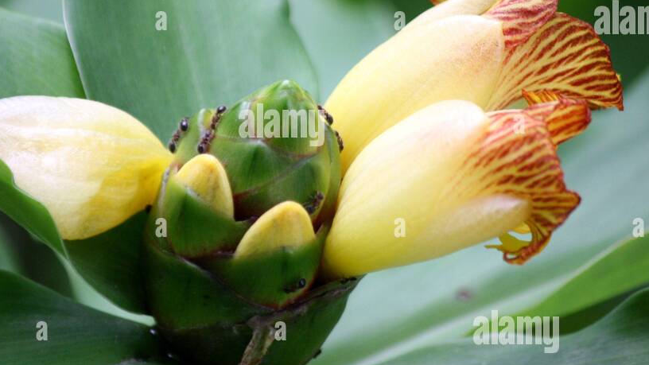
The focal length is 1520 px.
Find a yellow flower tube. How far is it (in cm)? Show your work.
Location: (478, 48)
Opposite edges: (325, 104), (581, 21)
Size in the image = sqrt((581 - 325)**2 + (104 - 21)**2) = 269 px
Physical size ~ 4.9 cm
Depth = focal length * physical size / size in the image = 1520 * 4.9 / 269 = 27.7 cm
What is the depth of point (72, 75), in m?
0.305
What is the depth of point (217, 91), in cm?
31.1
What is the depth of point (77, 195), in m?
0.264
